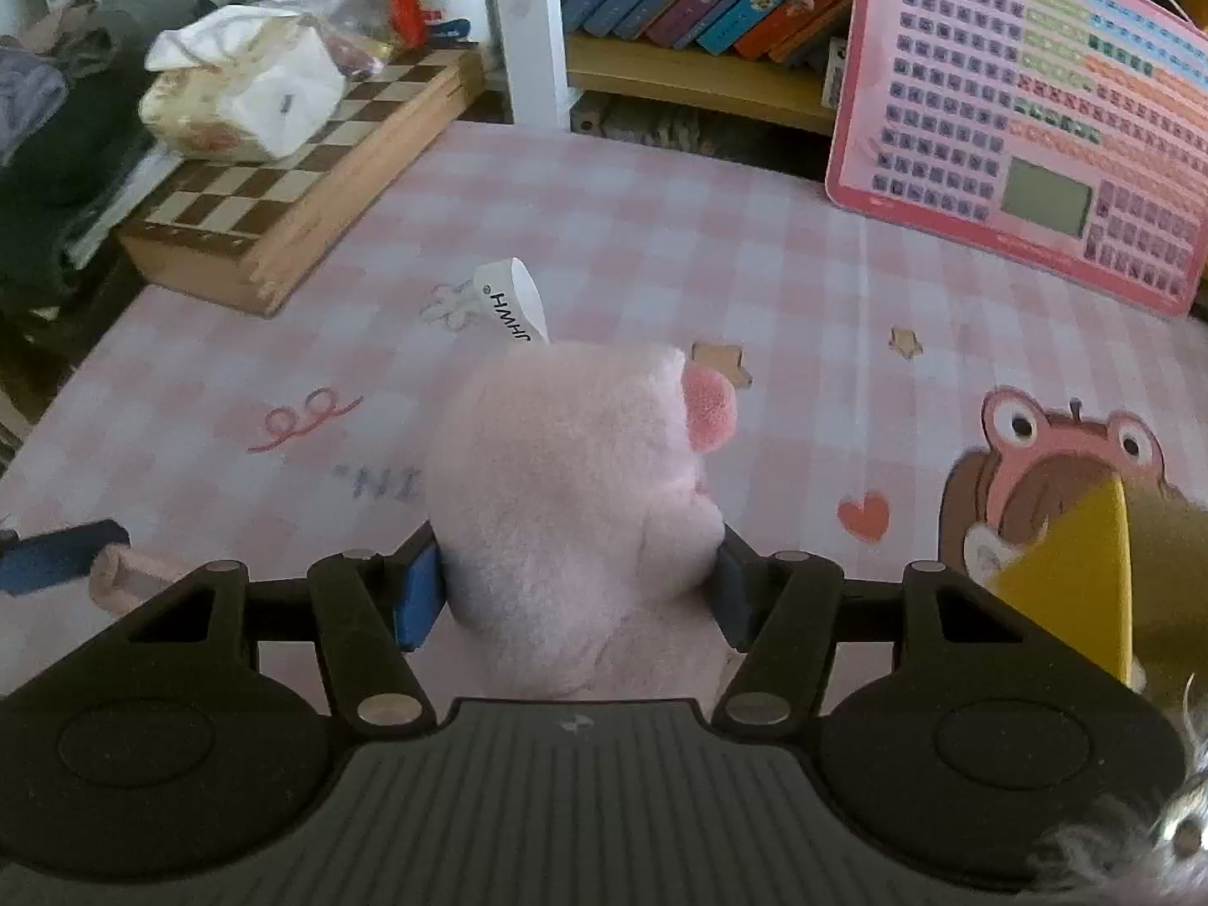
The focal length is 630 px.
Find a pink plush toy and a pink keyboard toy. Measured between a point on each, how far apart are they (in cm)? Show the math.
Pink plush toy: at (578, 492), depth ≈ 11.0 cm
Pink keyboard toy: at (1039, 98), depth ≈ 29.1 cm
Offset in the image plane ≈ 36.4 cm
Depth offset = 29.1 - 11.0 = 18.1 cm
Distance = sqrt(offset in the image plane^2 + depth offset^2) = sqrt(36.4^2 + 18.1^2) = 40.7 cm
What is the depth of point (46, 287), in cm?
34.0
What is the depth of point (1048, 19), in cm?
26.4
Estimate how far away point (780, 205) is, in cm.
38.1
